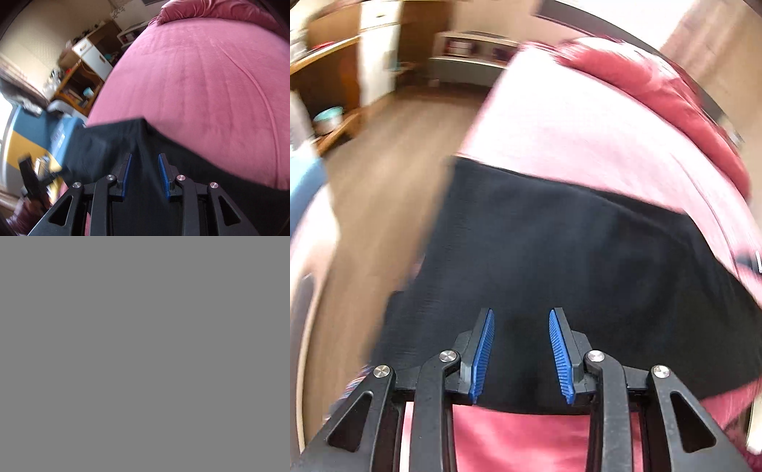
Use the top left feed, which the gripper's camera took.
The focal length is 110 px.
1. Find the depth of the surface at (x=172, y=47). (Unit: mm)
351 mm
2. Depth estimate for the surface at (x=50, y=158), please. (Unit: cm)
72.6 cm
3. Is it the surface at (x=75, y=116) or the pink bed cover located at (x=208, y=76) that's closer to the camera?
the pink bed cover located at (x=208, y=76)
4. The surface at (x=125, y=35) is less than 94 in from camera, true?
yes
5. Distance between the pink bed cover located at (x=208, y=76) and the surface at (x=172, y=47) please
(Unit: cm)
23.4 cm
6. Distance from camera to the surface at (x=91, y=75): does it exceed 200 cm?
no
